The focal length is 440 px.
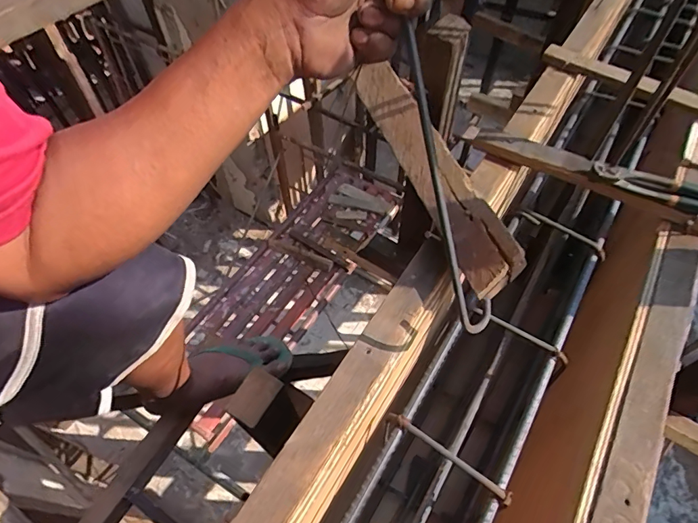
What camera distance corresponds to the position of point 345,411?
1.416ft

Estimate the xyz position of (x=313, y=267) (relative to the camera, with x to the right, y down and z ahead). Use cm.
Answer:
(-18.8, 3.2, 235.5)

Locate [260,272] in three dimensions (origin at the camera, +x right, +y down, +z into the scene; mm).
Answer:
(-484, 62, 2427)

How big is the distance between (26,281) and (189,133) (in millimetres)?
152

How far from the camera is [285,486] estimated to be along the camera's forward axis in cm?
39.5

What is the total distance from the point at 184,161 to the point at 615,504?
46.1 cm

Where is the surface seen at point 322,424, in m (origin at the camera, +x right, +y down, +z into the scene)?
(-0.026, 0.159, 0.426)

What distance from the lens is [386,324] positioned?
1.603 feet

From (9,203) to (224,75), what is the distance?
15.8cm

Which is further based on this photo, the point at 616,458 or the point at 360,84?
the point at 360,84

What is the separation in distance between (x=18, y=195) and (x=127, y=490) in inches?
28.18

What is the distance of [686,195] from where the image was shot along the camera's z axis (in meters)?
0.55

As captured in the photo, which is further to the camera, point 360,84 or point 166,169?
point 360,84

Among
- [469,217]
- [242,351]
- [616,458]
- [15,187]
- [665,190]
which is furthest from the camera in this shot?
[242,351]

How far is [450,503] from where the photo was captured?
0.71m

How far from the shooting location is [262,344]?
2.750ft

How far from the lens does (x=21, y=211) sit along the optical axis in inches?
11.45

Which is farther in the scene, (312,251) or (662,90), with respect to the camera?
(312,251)

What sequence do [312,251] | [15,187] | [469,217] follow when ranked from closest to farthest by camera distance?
[15,187]
[469,217]
[312,251]

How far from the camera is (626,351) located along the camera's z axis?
470 millimetres

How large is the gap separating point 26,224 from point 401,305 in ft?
1.14

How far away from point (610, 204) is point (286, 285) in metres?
1.89

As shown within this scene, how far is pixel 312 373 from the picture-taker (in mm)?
868
